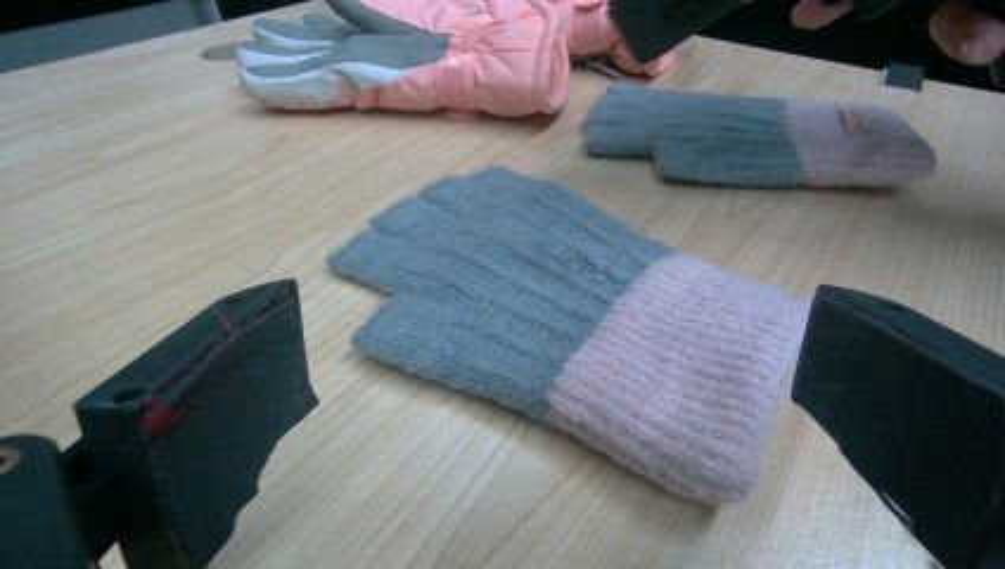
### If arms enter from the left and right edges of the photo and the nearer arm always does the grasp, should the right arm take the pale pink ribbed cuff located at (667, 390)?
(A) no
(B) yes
(B)

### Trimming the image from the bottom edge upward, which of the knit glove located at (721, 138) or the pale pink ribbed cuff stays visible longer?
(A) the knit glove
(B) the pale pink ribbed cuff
(A)

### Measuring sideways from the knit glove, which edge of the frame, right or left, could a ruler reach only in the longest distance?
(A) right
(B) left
(B)

